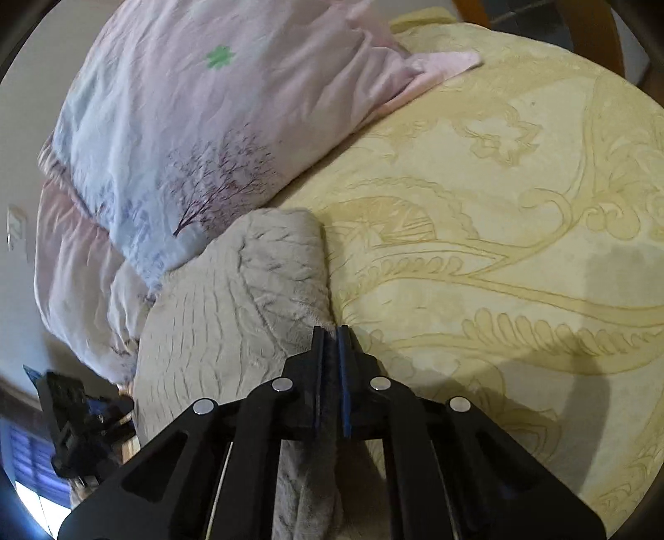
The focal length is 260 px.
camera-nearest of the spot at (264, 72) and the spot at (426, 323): The spot at (426, 323)
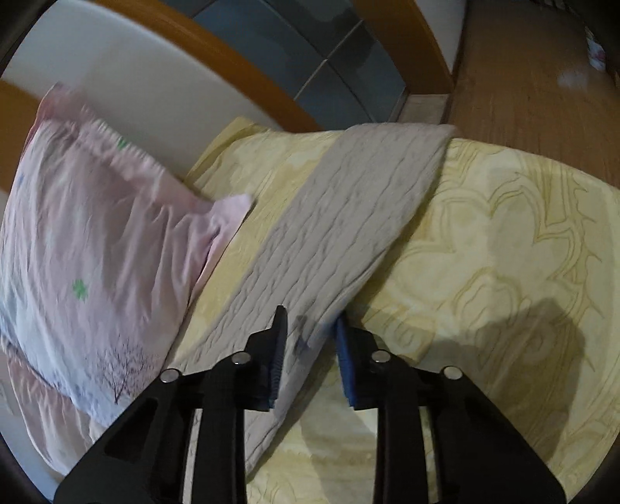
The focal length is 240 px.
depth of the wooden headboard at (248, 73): 0.347 m
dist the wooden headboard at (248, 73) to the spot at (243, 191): 0.293 m
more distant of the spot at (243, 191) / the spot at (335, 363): The spot at (243, 191)
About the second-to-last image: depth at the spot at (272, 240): 0.154 m
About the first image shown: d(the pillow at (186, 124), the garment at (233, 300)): 0.147 m
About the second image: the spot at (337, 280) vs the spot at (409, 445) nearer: The spot at (409, 445)
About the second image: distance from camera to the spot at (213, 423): 0.046 m
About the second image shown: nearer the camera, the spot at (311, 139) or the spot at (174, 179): The spot at (311, 139)
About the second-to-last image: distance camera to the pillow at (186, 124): 0.157 m
